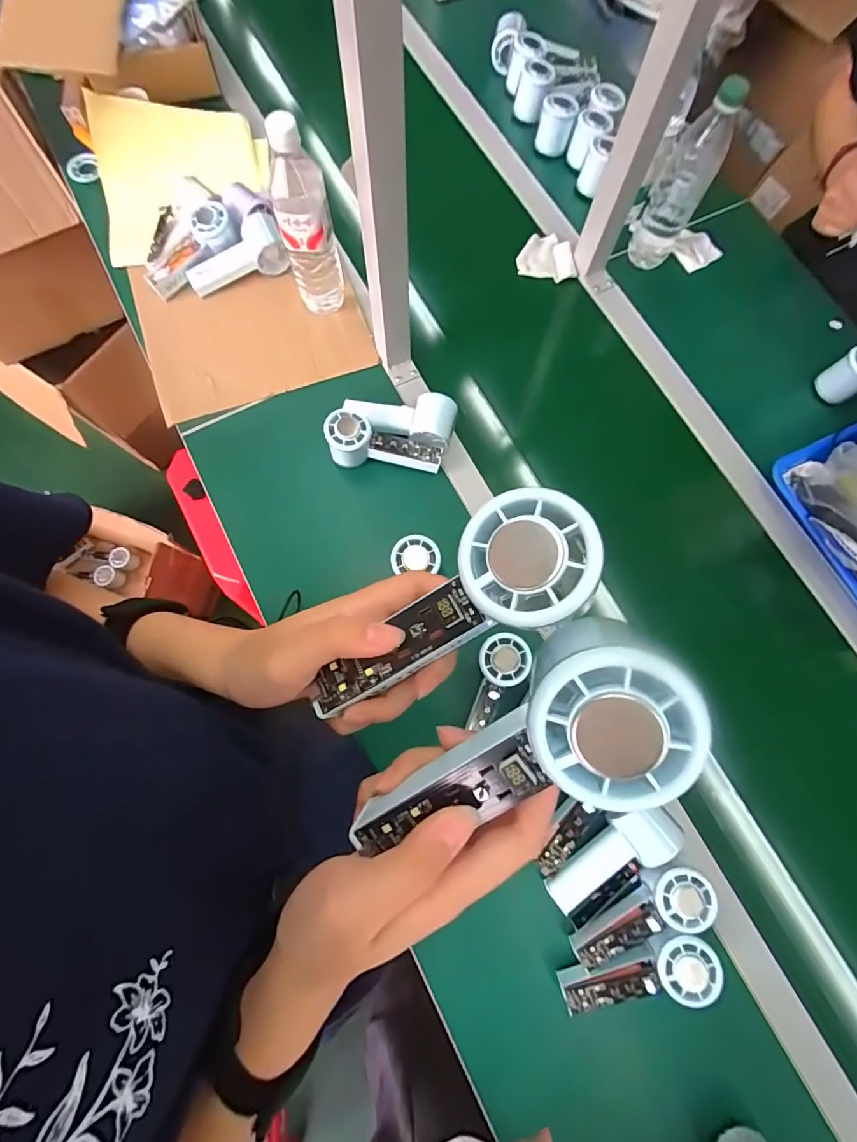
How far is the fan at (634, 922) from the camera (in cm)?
46.6
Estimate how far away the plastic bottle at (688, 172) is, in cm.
61.8
